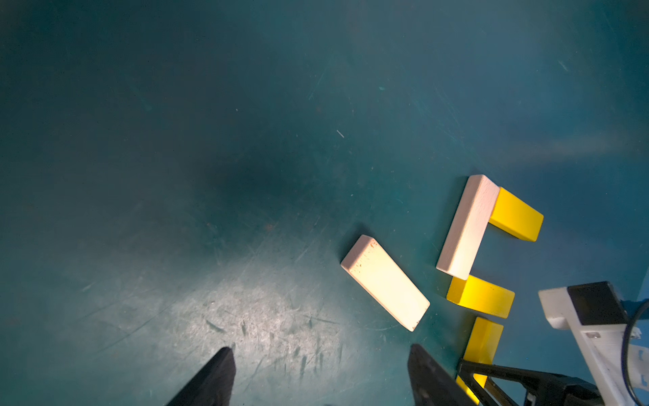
The range from the camera to the spot at pixel x=201, y=271 is 132mm.
The range from the camera to the spot at pixel x=243, y=159 is 133mm.
The range from the camera to the spot at pixel x=164, y=247 is 123mm.
The range from the camera to the spot at pixel x=114, y=20 is 104mm.
